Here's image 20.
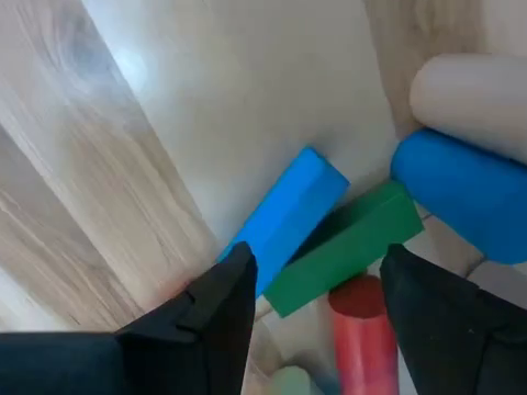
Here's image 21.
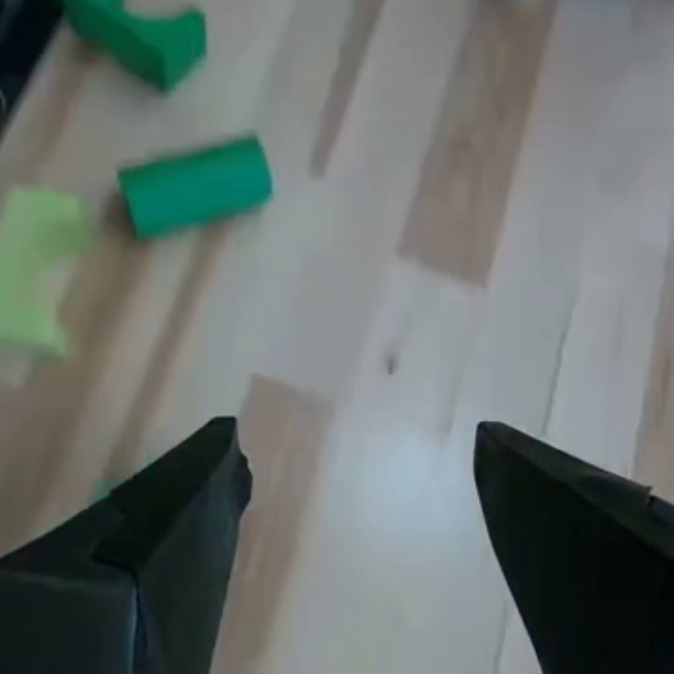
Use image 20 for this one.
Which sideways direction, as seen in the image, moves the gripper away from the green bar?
left
